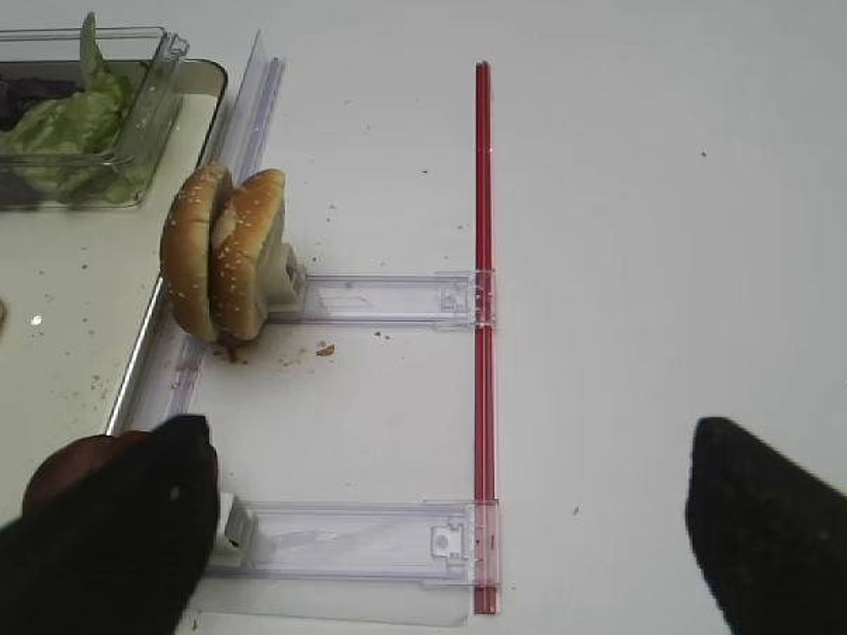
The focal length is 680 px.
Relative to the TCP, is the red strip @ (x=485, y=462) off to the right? yes
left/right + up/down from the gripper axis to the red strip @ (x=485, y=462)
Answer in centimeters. 1.8 right and 14.1 down
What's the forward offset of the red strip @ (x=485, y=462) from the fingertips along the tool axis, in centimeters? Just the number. 19.1
